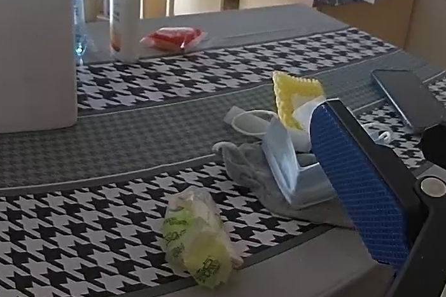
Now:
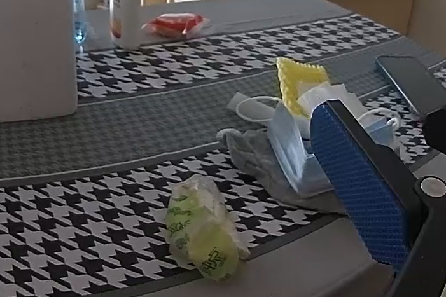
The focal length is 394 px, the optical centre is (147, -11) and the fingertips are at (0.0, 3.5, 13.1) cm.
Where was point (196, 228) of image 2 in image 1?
[191, 237]
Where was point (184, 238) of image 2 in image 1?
[180, 247]
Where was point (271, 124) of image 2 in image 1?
[266, 138]
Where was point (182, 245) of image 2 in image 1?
[177, 253]
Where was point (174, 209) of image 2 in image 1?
[170, 219]
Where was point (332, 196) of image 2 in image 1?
[325, 206]
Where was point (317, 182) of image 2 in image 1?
[310, 193]
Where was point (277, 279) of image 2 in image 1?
[270, 287]
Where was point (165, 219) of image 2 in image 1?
[162, 229]
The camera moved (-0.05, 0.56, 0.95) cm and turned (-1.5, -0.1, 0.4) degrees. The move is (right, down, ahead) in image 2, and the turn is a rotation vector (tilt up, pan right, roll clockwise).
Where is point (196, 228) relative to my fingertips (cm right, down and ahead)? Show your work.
Match in image 1: (191, 237)
Lens distortion: too large to triangulate
Depth ≈ 21.3 cm
Right of the camera ≈ 3.1 cm
Down from the camera ≈ 15.0 cm
From the fingertips = (right, down, depth) - fingertips = (3.1, 15.0, 21.3) - (0.0, 3.5, 13.1) = (3.1, 11.5, 8.2) cm
Between the fingers? no
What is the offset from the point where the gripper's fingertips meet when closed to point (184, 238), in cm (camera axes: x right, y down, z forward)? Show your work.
Match in image 1: (180, 247)
Lens distortion: too large to triangulate
Depth ≈ 21.1 cm
Right of the camera ≈ 2.3 cm
Down from the camera ≈ 15.6 cm
From the fingertips = (right, down, depth) - fingertips = (2.3, 15.6, 21.1) - (0.0, 3.5, 13.1) = (2.3, 12.1, 8.0) cm
Between the fingers? no
